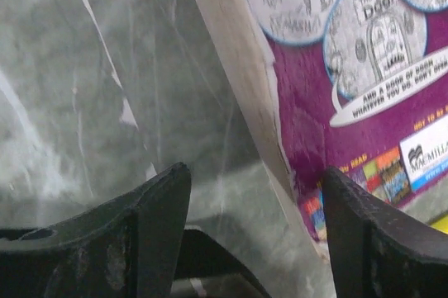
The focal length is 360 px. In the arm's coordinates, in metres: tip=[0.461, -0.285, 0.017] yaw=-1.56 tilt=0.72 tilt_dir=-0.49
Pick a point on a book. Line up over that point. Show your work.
Book: pixel (382, 34)
Where the gripper would land: (247, 162)
Gap right in the image ≈ 0.047 m
Gap up in the image ≈ 0.056 m
Image right, in the arm's axes = (cos(yaw), sin(yaw)) = (cos(-1.56), sin(-1.56)) = (0.011, -1.000)
Image up, in the arm's axes = (-sin(yaw), cos(yaw)) = (1.000, 0.011)
Move = gap right × image right + gap up × image up = 0.047 × (0.011, -1.000) + 0.056 × (1.000, 0.011) = (0.057, -0.046) m
New position = tip + move = (0.461, -0.285) + (0.057, -0.046) = (0.518, -0.331) m
Length of the move = √(0.057² + (-0.046)²) = 0.073 m
Lined up already (within 0.02 m)? 0.073 ≥ 0.02, so no
